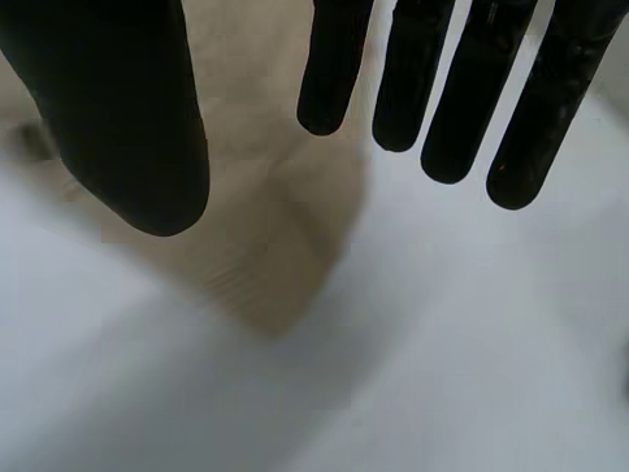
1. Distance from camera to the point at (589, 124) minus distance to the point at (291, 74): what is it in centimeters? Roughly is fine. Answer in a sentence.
The point at (589, 124) sits 20 cm further back.
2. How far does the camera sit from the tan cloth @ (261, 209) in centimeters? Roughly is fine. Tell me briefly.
Looks like 28 cm.
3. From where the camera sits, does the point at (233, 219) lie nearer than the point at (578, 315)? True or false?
True.
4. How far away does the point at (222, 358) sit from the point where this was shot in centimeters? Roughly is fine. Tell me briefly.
Estimated at 23 cm.
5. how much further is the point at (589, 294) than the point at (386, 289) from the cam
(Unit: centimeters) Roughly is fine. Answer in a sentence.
The point at (589, 294) sits 8 cm further back.
